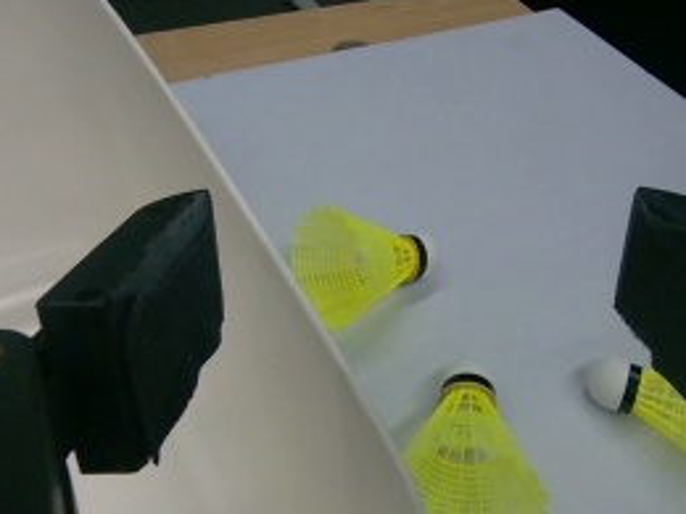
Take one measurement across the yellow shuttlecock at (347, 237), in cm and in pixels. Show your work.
Real size ~ 5.4 cm
Endpoints: (328, 206), (384, 295)
Apparent size = sqrt((384 - 328)**2 + (295 - 206)**2) = 105 px
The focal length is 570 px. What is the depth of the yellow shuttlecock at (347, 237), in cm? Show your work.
Distance from the camera = focal length * real size / apparent size = 570 * 5.4 / 105 = 29.3 cm
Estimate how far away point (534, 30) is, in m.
0.591
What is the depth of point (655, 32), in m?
0.936
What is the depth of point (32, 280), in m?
0.284
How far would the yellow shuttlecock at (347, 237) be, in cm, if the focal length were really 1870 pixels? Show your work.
Distance from the camera = focal length * real size / apparent size = 1870 * 5.4 / 105 = 96.2 cm
